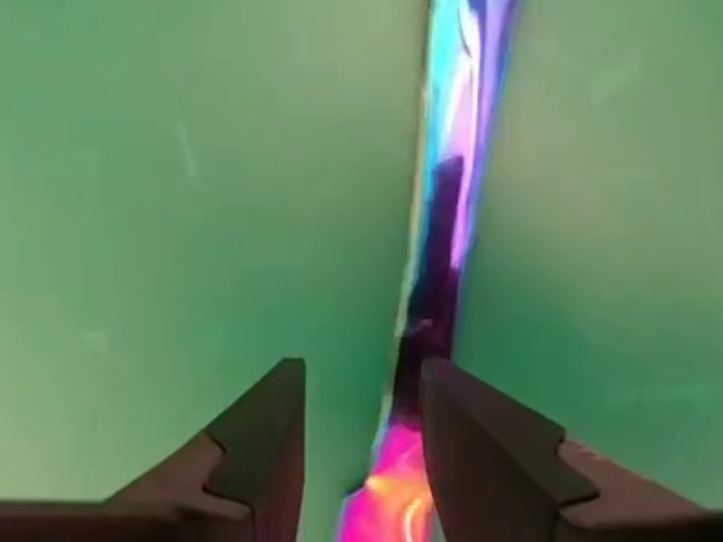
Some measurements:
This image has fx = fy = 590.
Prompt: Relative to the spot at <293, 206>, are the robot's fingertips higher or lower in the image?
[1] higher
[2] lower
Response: 2

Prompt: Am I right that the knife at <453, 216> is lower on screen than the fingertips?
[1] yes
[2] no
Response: 2

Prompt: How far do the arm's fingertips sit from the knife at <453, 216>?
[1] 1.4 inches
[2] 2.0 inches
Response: 1

